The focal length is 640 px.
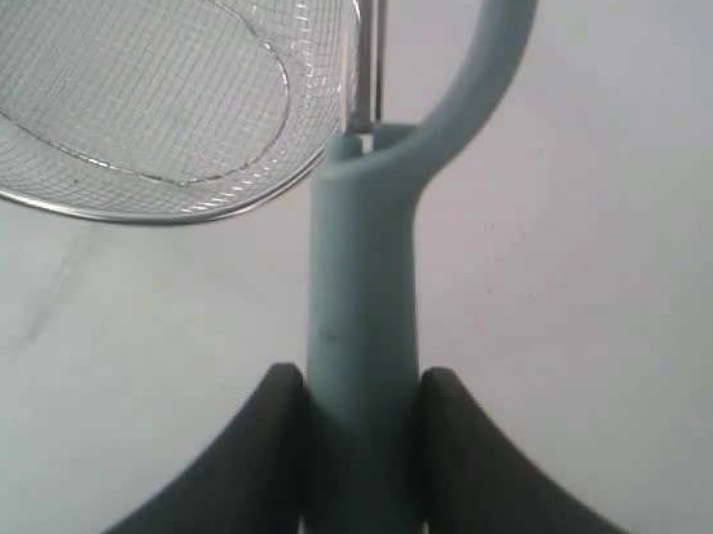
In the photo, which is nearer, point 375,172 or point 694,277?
point 375,172

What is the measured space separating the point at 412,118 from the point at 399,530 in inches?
11.99

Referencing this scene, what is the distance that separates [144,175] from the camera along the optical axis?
36.5 cm

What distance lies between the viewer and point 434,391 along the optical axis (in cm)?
10.5

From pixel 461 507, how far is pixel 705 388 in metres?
0.31

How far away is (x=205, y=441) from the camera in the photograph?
337 millimetres

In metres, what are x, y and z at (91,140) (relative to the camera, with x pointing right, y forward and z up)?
(-0.153, 0.369, 0.073)

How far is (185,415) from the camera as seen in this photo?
34.0 cm

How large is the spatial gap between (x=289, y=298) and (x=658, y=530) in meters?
0.22

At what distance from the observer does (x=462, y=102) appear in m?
0.10

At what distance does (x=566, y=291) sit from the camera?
0.35 m

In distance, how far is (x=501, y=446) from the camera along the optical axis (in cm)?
8.9

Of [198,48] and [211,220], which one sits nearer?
[211,220]

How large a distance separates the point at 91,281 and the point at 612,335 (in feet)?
0.94

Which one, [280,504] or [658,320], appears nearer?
[280,504]

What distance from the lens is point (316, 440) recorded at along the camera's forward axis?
0.11 metres

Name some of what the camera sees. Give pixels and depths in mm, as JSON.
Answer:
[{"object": "peeler", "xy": [362, 298], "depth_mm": 105}]

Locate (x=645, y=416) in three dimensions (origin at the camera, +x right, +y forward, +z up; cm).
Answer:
(15.0, 33.7, -7.8)
